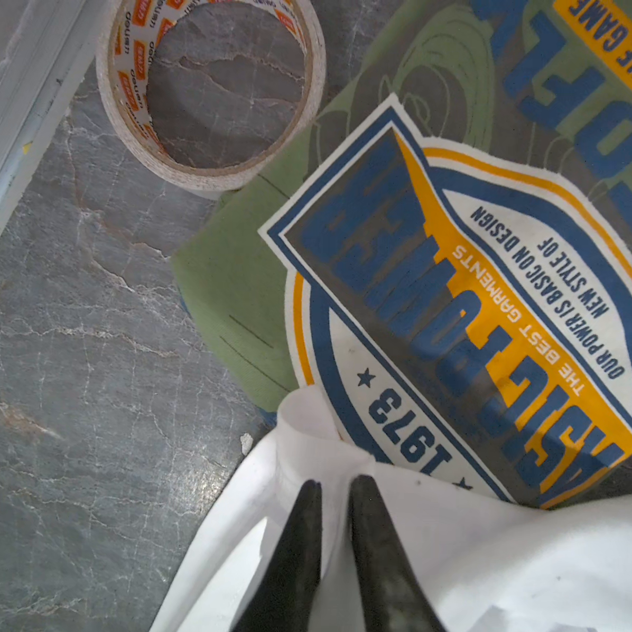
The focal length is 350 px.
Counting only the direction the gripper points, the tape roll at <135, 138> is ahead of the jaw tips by 9.3cm.
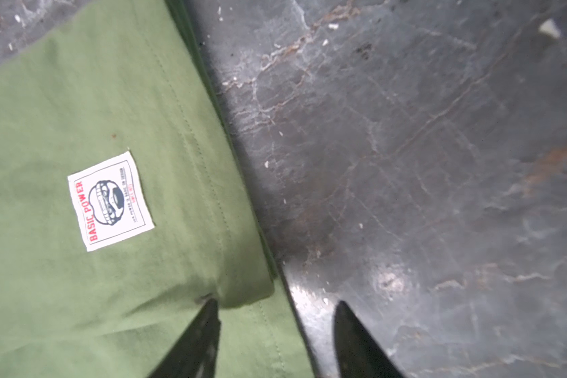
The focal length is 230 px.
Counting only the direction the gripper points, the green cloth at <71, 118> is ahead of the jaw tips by 5.6cm.
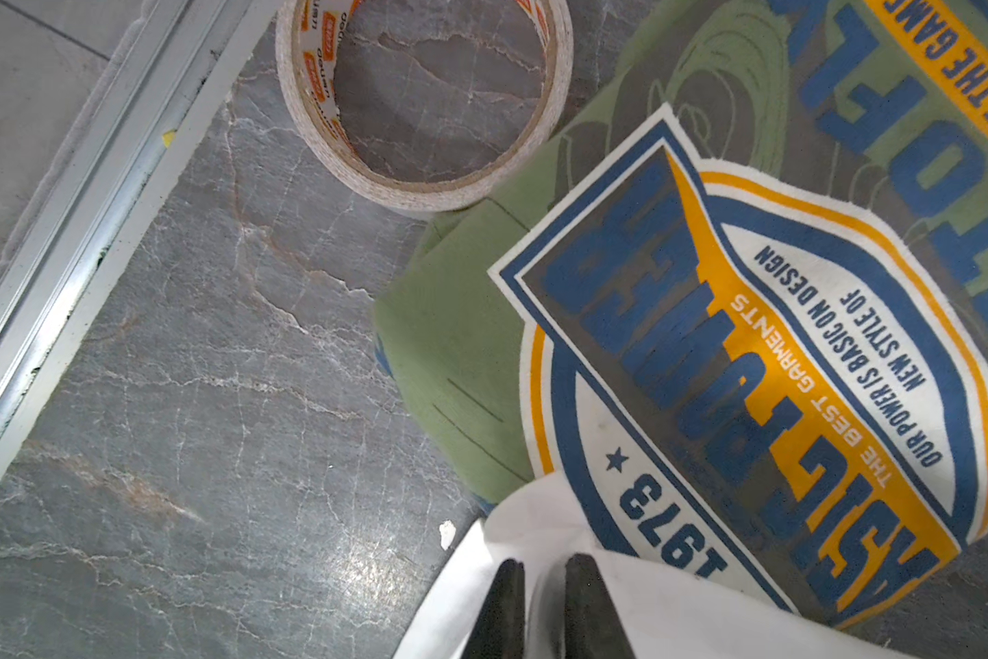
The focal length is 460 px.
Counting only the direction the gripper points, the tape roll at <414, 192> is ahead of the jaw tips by 8.3cm.
